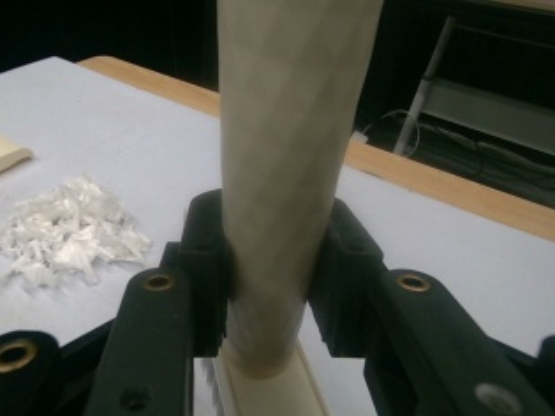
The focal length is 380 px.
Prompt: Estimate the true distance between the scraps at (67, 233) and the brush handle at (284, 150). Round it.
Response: about 30 cm

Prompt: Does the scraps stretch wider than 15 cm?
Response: no

